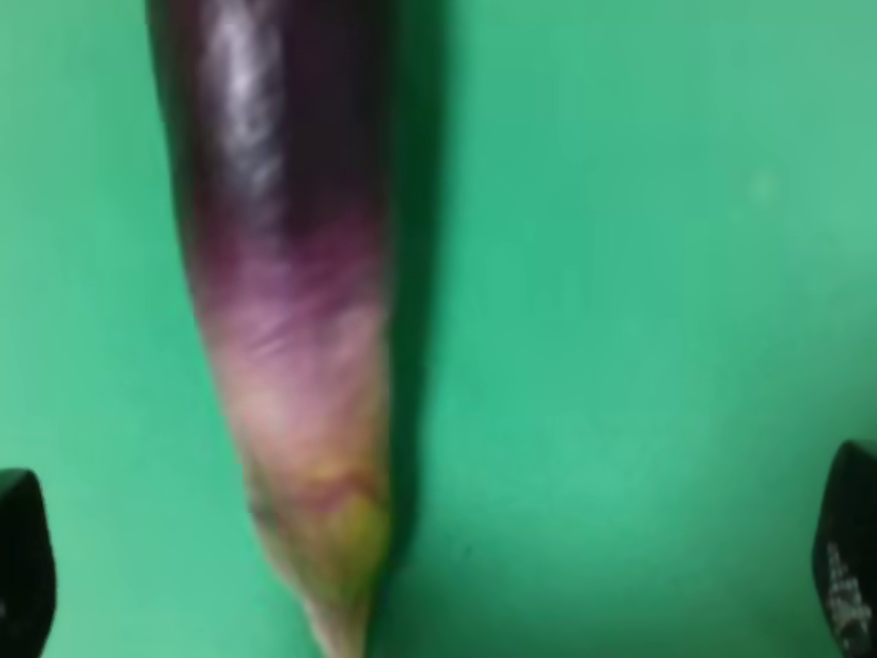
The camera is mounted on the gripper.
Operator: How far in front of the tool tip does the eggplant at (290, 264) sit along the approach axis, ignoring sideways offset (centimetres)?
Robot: 4.2 cm
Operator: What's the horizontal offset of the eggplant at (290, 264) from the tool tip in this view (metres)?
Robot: 0.021 m left
